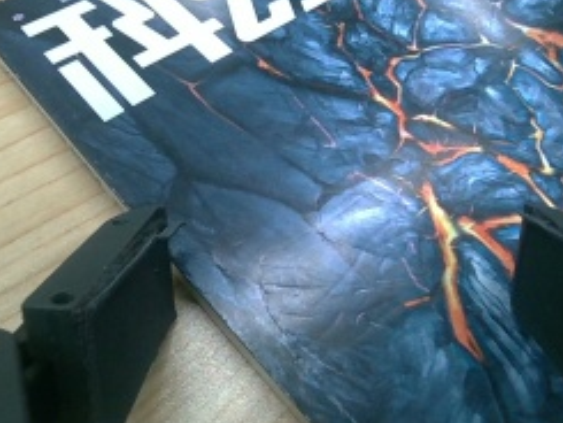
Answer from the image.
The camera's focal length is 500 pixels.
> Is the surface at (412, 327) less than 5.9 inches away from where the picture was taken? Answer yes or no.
yes
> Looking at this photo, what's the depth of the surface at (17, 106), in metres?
approx. 0.134 metres
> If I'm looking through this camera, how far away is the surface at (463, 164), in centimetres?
approx. 11.6 centimetres
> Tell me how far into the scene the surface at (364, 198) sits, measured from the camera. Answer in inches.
approx. 4.1 inches
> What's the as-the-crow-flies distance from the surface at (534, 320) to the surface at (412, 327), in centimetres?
approx. 2.1 centimetres
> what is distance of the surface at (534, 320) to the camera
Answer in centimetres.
approx. 8.6 centimetres
